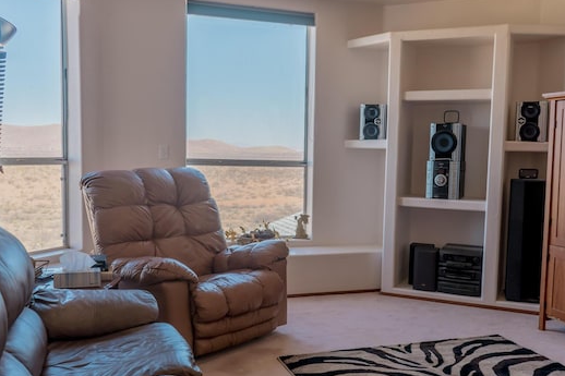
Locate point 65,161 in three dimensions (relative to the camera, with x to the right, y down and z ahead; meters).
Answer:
(-1.55, -0.19, 4.16)

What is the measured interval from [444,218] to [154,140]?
254 cm

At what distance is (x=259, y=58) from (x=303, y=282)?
6.20 feet

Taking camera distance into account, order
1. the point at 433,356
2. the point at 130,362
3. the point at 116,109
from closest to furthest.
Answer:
1. the point at 130,362
2. the point at 433,356
3. the point at 116,109

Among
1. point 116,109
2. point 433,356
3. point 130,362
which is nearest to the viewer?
point 130,362

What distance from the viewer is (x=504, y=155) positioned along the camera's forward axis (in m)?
4.35

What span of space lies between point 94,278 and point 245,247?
3.77ft

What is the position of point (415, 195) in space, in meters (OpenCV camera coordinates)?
(1.15, 0.07, 4.96)

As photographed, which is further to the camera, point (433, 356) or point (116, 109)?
point (116, 109)

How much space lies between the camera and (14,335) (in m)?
1.87

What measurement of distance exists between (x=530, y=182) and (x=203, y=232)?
7.91 feet

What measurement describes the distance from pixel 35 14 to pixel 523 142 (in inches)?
141

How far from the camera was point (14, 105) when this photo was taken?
12.3 feet

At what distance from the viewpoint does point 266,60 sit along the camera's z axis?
4.82m

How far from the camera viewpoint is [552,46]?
14.9ft

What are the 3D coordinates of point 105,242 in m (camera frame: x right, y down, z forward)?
(-1.02, 0.31, 3.32)

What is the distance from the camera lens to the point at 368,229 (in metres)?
5.12

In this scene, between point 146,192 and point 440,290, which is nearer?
point 146,192

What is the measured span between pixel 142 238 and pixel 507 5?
3453 millimetres

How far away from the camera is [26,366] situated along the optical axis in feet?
5.85

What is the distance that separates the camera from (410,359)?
3.22m

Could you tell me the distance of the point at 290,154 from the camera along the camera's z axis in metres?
4.95

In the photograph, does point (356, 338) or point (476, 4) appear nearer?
point (356, 338)
